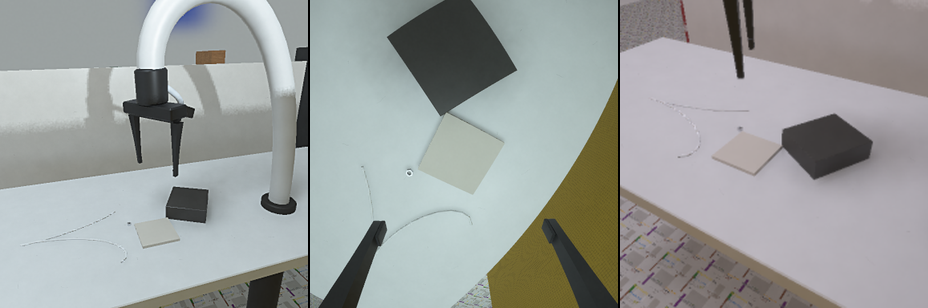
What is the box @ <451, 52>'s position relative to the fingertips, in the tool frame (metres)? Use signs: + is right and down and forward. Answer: -0.011, -0.118, 0.133
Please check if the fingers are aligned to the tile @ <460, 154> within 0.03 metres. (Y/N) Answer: Y
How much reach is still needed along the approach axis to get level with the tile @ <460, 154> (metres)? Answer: 0.159
